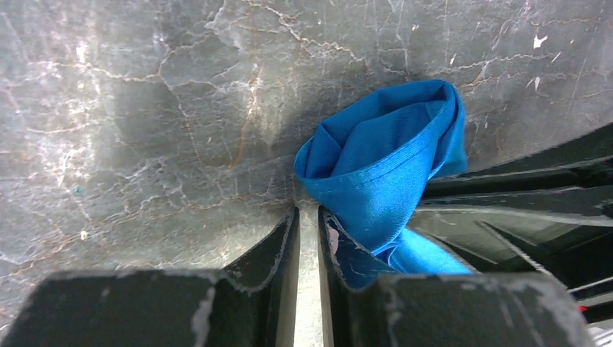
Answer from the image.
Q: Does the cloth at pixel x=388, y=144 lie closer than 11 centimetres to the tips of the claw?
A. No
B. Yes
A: B
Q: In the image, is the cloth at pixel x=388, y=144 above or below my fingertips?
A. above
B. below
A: A
